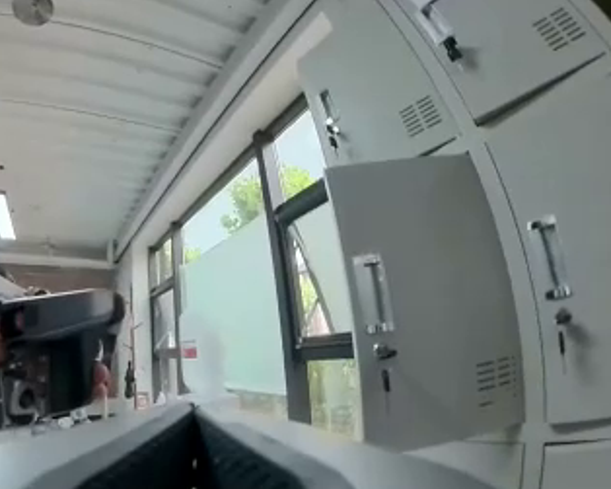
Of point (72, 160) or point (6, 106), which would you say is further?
point (72, 160)

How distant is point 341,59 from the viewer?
68.4 cm

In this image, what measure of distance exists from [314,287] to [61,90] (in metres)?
2.220

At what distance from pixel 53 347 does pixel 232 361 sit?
2279 millimetres

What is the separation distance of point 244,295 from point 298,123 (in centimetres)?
131.9

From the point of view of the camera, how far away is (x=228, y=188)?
2609mm

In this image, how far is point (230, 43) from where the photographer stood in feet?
5.635

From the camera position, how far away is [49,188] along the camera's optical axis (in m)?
2.358

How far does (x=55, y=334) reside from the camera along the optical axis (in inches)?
5.93

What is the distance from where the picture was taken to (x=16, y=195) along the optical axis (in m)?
2.223

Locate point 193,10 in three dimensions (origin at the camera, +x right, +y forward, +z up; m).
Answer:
(-0.552, 1.413, 1.402)

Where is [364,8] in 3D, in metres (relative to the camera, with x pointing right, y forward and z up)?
(0.177, 0.640, 0.560)

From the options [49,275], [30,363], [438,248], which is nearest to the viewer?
[30,363]

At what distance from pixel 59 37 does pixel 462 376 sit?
2.302m

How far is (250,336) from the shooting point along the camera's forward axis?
2.119 metres

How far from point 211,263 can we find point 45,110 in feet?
6.388

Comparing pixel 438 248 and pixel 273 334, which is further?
pixel 273 334

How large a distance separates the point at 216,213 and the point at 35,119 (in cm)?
180.0

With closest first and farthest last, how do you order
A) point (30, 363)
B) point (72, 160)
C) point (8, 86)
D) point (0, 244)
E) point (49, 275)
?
1. point (30, 363)
2. point (8, 86)
3. point (72, 160)
4. point (0, 244)
5. point (49, 275)

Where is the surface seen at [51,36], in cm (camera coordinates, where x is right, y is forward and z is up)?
(-138.1, 112.1, 132.3)

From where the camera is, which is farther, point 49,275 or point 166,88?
point 49,275

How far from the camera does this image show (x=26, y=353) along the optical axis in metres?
0.144

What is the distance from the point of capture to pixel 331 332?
5.383 ft
